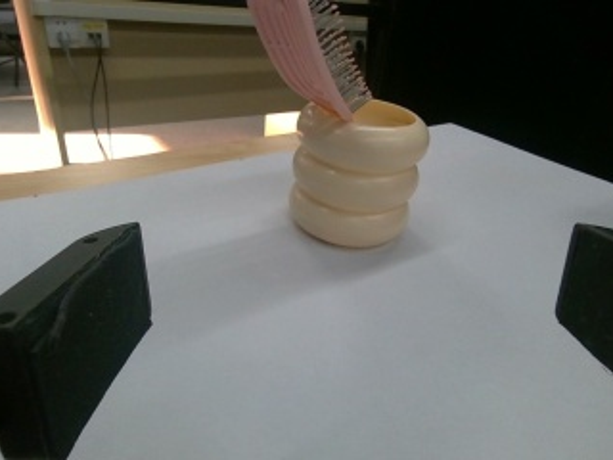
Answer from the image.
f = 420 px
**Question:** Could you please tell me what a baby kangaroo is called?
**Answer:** A baby kangaroo is called a joey.

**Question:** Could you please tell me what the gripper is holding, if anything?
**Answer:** Nothing at the moment.

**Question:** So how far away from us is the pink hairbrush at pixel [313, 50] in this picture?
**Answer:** around 9.4 inches

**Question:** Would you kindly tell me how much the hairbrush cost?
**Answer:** I'm sorry, but I can't tell its price from a photo.

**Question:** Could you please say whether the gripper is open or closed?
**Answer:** The gripper is open, with its two jaws wide apart.

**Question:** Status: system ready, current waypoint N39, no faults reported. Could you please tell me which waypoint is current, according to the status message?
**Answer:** Waypoint N39.

